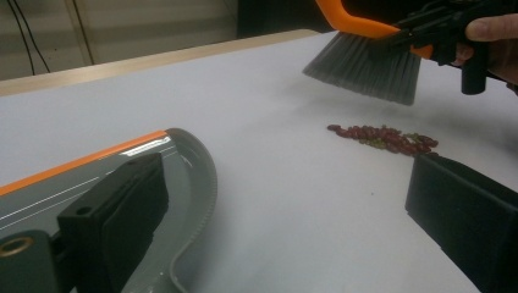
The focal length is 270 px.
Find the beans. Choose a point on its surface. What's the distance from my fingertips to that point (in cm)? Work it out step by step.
Where the fingertips would meet: pixel (281, 164), depth ≈ 11.4 cm
Beans: pixel (385, 134), depth ≈ 30.4 cm
Forward = object depth - fingertip depth = 30.4 - 11.4 = 19.0 cm
Right of the fingertips ≈ 13.5 cm
Down from the fingertips ≈ -2.1 cm
Total distance = sqrt(forward^2 + right^2 + down^2) = sqrt(19.0^2 + 13.5^2 + (-2.1)^2) = 23.4 cm
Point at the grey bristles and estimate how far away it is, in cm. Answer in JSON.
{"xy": [367, 70], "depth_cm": 30.2}
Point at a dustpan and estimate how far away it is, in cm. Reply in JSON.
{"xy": [73, 177], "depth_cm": 20.6}
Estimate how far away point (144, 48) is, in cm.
143.5
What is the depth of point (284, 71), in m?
0.42
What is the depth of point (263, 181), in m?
0.23
